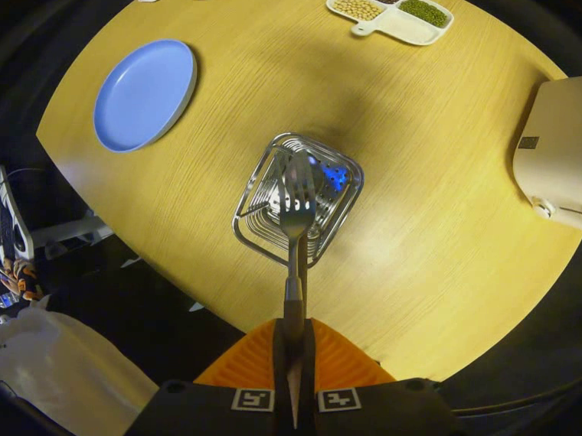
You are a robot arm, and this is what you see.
Can you tell how far the surface at column 357, row 259 is from the camera?
Answer: Roughly 28.5 cm.
Any idea how far the surface at column 397, row 308 is from the surface at column 357, row 259?
Answer: Estimated: 10.1 cm.
Judging from the image, how far is the surface at column 221, row 49 from the surface at column 204, row 122?
Answer: About 13.1 cm apart.
Is the surface at column 296, row 86 more remote from the camera than the surface at column 253, row 287?
Answer: Nope
I want to know how far the surface at column 204, row 122 is from the camera.
Answer: 28.5 cm.
Compute the depth of the surface at column 349, row 128 in camera coordinates.
Answer: Roughly 25.7 cm from the viewpoint.
